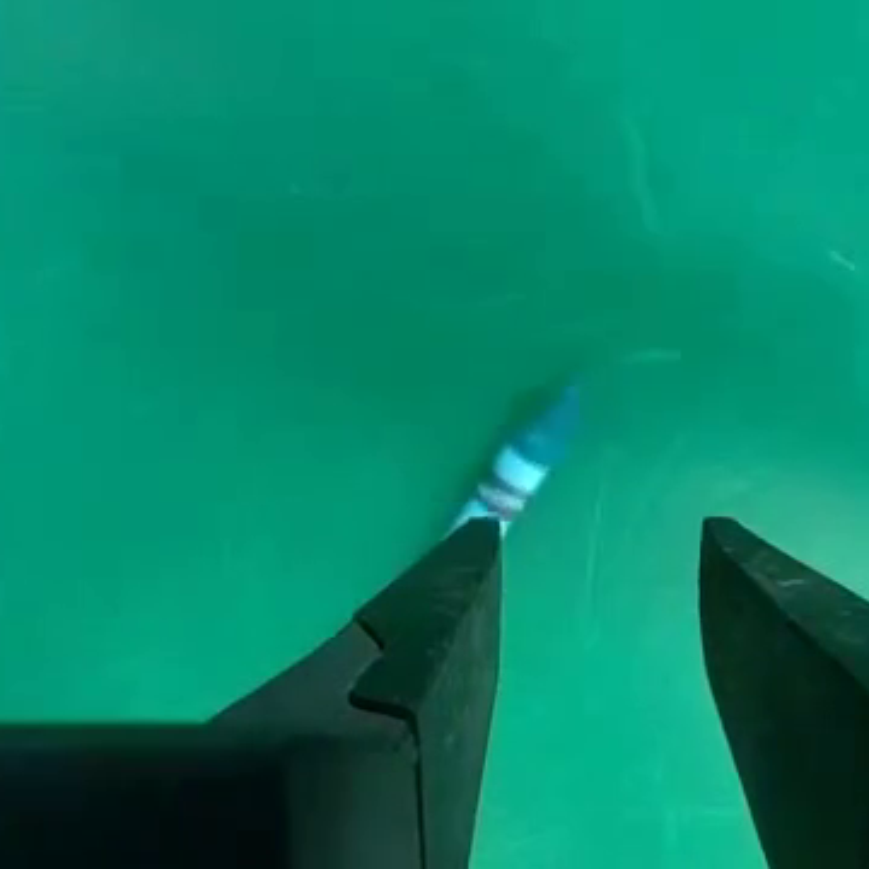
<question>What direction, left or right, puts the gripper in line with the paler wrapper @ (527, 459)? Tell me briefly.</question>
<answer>I'd say left.</answer>
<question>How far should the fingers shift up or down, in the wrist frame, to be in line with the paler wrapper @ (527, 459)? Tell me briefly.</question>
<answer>That's 0.1 inches up, gripper frame.</answer>
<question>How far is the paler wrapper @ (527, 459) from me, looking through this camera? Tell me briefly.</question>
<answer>5.4 inches from the camera.</answer>
